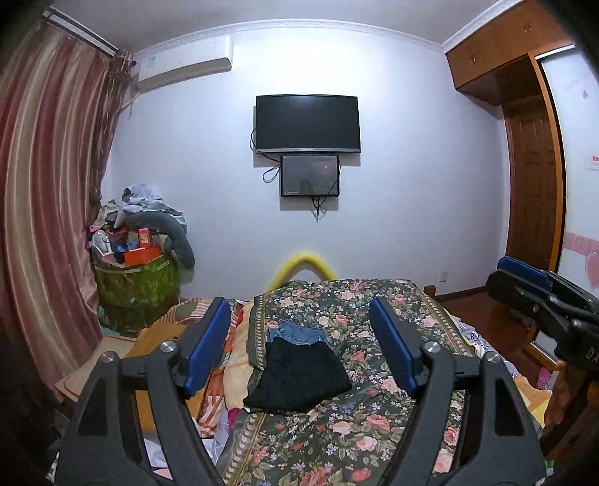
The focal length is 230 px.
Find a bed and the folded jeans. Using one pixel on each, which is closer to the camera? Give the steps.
Bed: pixel (374, 430), depth: about 28.8 cm
Folded jeans: pixel (296, 331), depth: about 73.0 cm
Compare the depths: 28.8 < 73.0
Answer: bed
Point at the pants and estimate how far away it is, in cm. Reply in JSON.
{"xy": [300, 374], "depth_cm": 52.9}
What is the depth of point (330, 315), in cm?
83.9
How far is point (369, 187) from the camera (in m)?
1.619
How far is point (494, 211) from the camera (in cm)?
171.9
